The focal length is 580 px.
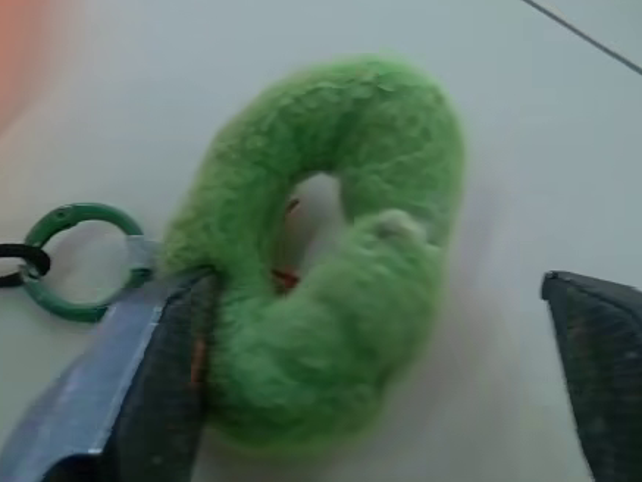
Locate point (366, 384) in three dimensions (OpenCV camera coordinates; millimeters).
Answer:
(7, 21, 86)

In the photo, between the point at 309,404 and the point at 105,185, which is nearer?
the point at 309,404

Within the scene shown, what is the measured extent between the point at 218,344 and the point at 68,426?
34 millimetres

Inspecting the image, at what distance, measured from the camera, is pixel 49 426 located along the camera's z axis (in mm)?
60

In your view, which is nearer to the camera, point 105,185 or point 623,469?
point 623,469

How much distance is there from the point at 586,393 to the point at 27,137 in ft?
0.39

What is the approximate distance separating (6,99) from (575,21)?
0.496 ft

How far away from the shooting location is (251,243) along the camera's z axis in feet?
0.34

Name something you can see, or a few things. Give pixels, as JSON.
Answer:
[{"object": "small green ring", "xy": [84, 259]}]

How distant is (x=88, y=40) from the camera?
0.472 ft

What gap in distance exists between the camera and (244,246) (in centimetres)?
10.1

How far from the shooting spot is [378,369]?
0.09 m

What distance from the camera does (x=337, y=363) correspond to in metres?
0.09

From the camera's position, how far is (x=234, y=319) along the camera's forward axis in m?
0.09

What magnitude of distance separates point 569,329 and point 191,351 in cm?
5.8

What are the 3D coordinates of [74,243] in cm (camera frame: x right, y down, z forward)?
(-4.8, 0.0, 11.4)

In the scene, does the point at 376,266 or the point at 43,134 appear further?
the point at 43,134

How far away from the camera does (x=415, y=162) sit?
0.328 feet
